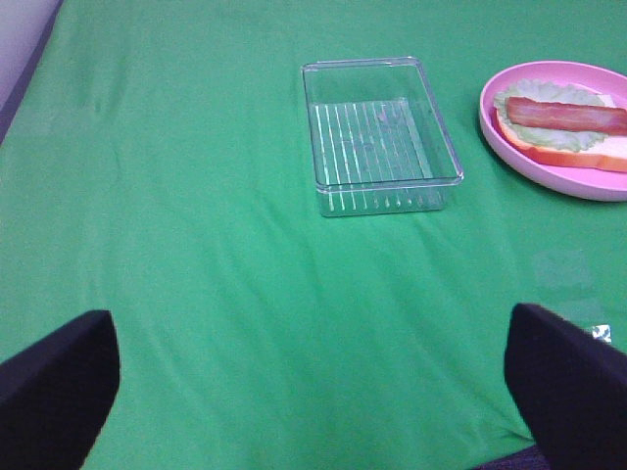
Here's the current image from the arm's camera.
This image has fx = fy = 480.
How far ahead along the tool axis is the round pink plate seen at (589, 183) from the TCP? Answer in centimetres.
Roughly 32.6 centimetres
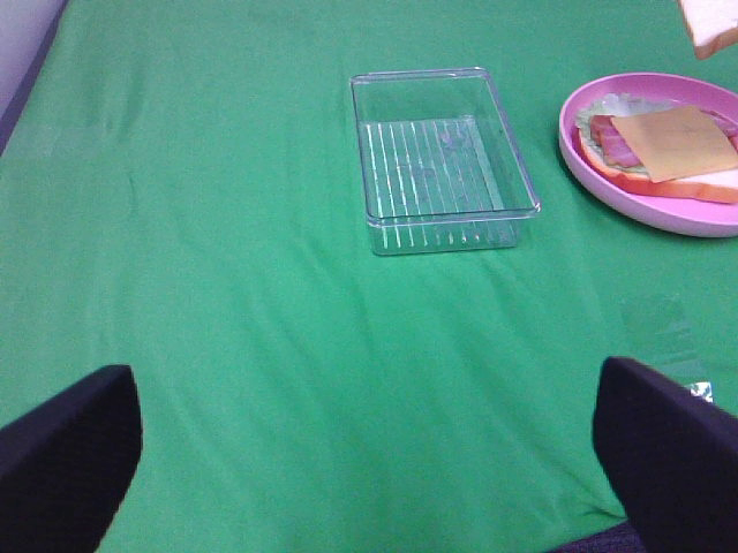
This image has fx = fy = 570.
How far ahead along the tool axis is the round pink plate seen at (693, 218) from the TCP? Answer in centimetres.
Roughly 32.6 centimetres
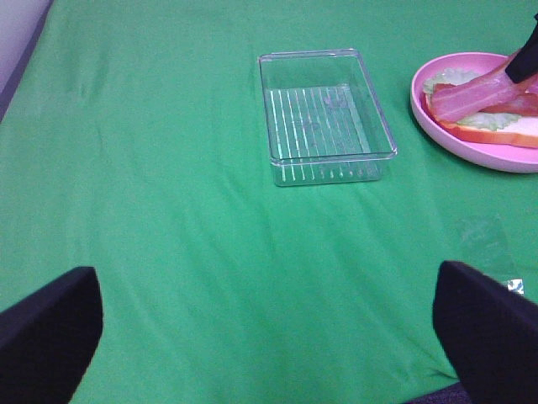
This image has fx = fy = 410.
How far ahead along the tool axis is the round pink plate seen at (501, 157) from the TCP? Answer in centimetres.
Roughly 32.6 centimetres
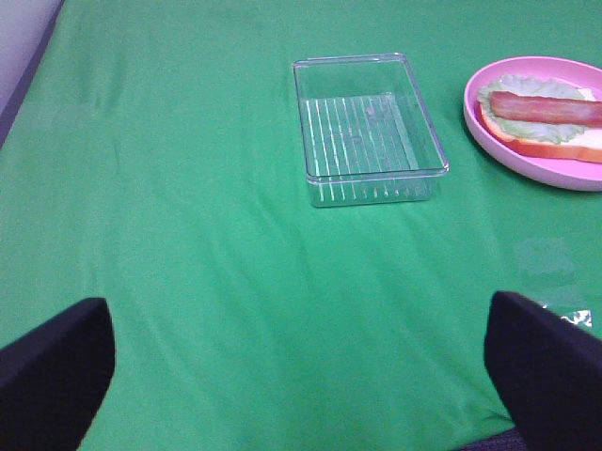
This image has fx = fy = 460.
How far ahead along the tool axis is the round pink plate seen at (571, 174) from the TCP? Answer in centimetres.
Roughly 32.6 centimetres
